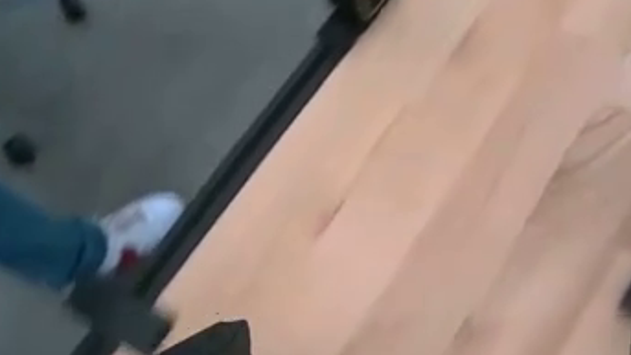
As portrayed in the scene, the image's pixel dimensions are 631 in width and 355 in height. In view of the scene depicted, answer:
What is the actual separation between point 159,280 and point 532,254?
20.9cm

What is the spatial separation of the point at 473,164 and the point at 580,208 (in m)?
0.065

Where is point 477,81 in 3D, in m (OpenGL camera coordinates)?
(0.100, 0.059, -0.365)

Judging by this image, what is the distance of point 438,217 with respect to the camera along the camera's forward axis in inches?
13.04

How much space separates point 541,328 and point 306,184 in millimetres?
155

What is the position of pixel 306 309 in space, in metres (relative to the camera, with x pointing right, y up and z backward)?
(-0.004, -0.072, -0.322)

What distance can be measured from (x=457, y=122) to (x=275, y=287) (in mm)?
145

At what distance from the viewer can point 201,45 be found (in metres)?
1.475

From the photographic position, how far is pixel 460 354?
0.297 meters

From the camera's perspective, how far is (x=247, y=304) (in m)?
0.330

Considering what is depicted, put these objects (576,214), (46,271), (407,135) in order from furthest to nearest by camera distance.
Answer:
(46,271) > (407,135) > (576,214)

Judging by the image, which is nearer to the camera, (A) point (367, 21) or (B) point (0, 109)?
(A) point (367, 21)

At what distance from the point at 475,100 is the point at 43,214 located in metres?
0.988

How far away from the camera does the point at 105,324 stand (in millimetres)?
331

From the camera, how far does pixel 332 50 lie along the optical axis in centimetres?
39.1

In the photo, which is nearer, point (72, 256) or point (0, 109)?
point (72, 256)

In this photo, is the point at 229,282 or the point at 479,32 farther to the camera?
the point at 479,32

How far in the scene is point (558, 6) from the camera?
0.377 m

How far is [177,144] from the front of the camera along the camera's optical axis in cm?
136.7

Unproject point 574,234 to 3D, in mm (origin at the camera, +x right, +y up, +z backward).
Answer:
(144, -31, -313)

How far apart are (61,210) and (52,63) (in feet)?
1.289

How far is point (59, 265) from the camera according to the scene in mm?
1151

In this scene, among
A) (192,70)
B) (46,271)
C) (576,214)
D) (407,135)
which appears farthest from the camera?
(192,70)
